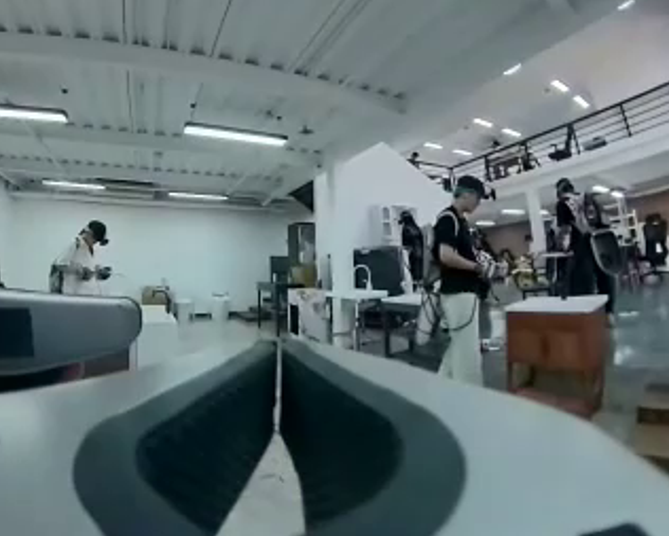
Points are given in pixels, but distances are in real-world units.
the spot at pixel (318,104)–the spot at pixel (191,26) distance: 1.68 metres
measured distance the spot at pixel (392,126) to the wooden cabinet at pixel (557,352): 2.66 metres
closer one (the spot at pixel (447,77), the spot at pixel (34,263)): the spot at pixel (447,77)
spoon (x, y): can't see any spoon
